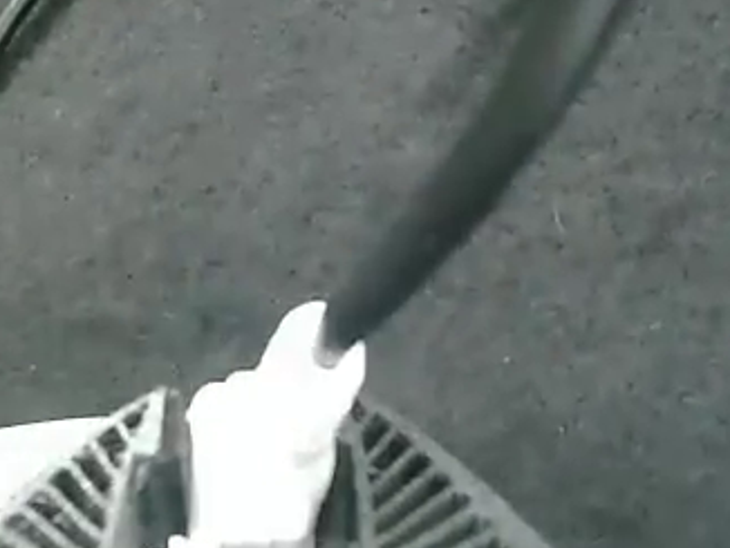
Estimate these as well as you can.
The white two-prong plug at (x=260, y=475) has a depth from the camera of 12 centimeters.
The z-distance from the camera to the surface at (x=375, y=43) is 18 centimeters.
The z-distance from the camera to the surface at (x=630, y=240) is 16 centimeters.
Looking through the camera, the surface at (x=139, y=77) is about 18 centimeters away.
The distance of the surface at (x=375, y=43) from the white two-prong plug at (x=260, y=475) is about 9 centimeters.
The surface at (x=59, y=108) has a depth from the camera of 18 centimeters.
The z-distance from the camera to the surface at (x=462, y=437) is 15 centimeters.
